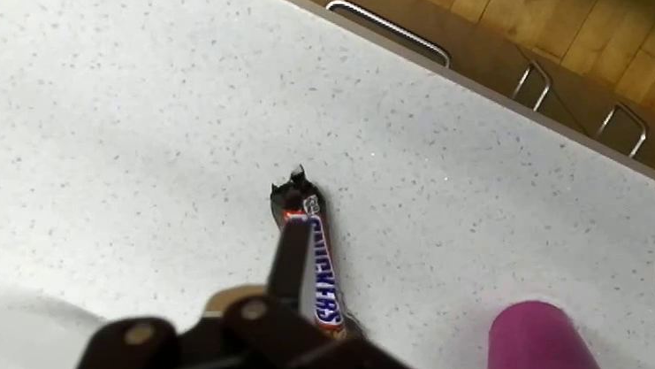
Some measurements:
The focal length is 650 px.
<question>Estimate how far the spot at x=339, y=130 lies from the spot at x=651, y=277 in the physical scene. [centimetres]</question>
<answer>~21.6cm.</answer>
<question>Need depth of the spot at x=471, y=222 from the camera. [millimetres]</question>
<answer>~399mm.</answer>
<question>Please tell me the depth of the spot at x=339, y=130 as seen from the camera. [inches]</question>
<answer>~15.3in.</answer>
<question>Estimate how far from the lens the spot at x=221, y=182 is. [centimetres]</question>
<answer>~41.2cm.</answer>
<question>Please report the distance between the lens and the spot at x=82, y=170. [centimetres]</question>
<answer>~42.2cm.</answer>
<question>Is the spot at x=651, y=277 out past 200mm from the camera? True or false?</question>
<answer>True.</answer>
